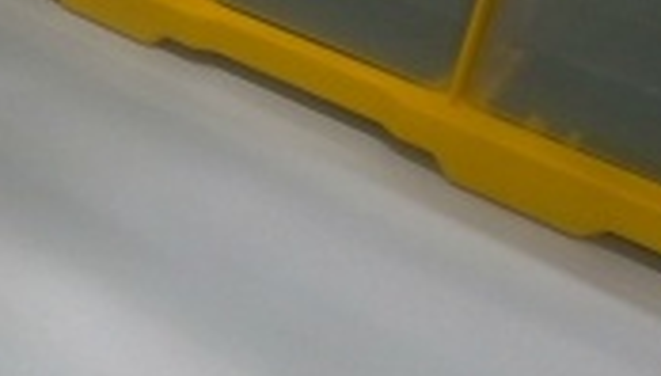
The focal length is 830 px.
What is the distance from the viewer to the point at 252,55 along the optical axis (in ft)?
1.08

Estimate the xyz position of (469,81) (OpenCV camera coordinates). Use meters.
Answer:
(0.048, -0.038, 0.300)

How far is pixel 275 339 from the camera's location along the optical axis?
231mm

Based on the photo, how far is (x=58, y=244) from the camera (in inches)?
9.60

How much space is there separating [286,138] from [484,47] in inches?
3.07

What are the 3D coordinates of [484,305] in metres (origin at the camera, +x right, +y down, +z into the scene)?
(0.046, 0.036, 0.258)

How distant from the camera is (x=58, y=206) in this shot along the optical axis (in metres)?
0.26

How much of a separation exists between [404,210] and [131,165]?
0.10 meters

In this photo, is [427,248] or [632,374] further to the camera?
[427,248]

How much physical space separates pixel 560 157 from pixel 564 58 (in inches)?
1.31

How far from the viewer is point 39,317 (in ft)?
0.72

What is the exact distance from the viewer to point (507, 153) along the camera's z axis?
292 mm

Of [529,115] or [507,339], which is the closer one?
[507,339]

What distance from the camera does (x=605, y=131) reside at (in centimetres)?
28.6

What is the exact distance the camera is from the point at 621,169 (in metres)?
0.29

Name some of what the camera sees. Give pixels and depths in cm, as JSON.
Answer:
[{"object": "organizer", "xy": [431, 134], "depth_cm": 30.4}]

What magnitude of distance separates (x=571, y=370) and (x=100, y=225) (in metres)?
0.15

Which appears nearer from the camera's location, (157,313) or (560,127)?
(157,313)
